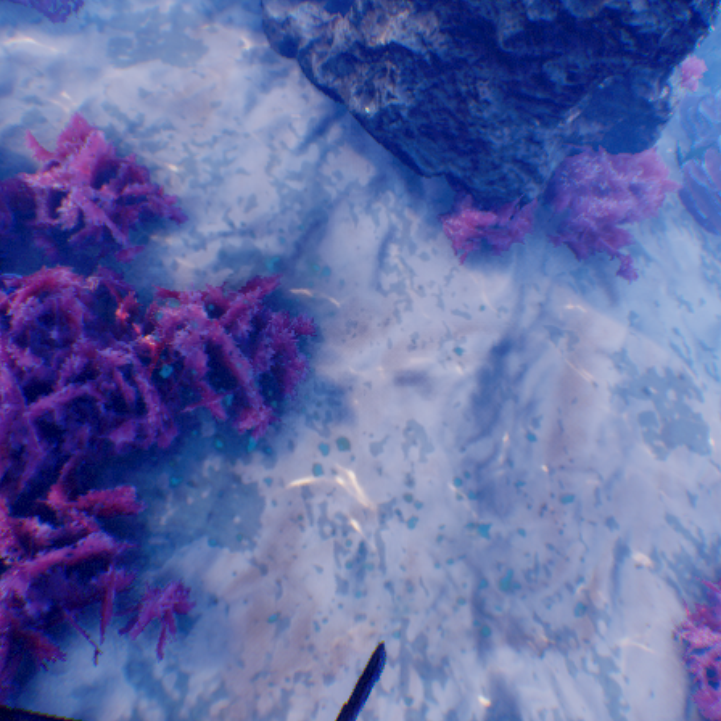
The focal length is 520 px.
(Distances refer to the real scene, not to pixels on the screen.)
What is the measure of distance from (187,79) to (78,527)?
491 centimetres

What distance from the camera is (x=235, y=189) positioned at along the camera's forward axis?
17.8ft

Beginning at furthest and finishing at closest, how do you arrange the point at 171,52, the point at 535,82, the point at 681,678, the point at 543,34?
the point at 171,52 > the point at 681,678 > the point at 535,82 > the point at 543,34

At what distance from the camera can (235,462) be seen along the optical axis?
14.8ft

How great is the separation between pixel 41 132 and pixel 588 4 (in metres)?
5.24

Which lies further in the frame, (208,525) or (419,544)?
(419,544)

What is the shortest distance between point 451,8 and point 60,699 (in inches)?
239

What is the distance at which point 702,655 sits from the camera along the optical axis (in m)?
5.19

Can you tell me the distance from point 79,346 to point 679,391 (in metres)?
6.60

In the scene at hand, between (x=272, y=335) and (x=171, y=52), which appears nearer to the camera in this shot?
(x=272, y=335)

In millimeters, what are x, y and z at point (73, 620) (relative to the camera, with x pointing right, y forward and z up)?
(-1838, 3373, -1644)

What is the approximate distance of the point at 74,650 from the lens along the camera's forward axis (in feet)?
11.9

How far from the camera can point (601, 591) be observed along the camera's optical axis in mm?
5310

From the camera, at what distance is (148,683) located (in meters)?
3.73

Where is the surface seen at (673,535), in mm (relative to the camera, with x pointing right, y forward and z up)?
(3341, 5738, -1841)

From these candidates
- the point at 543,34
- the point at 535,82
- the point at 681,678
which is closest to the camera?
the point at 543,34

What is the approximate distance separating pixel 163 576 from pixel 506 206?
500 centimetres

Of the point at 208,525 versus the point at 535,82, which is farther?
the point at 535,82

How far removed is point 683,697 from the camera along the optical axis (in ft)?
16.9

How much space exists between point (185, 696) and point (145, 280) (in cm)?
336

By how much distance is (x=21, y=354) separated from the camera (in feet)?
11.9

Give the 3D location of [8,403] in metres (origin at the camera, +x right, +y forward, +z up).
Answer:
(-2.40, 3.48, -0.28)

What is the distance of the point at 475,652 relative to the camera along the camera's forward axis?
473cm
